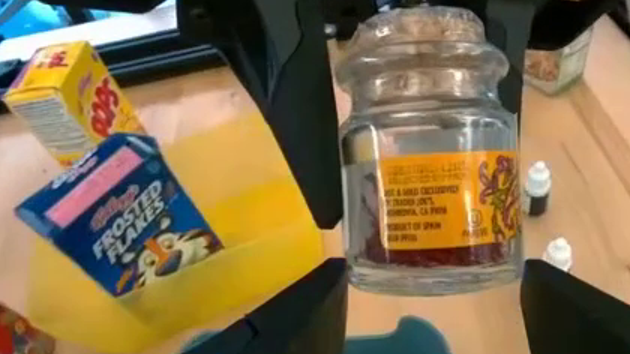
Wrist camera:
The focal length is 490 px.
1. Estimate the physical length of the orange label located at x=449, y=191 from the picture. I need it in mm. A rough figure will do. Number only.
29
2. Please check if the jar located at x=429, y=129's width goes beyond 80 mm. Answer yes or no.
No
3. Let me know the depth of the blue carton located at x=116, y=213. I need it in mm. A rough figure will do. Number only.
277
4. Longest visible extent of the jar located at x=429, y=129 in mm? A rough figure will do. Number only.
57
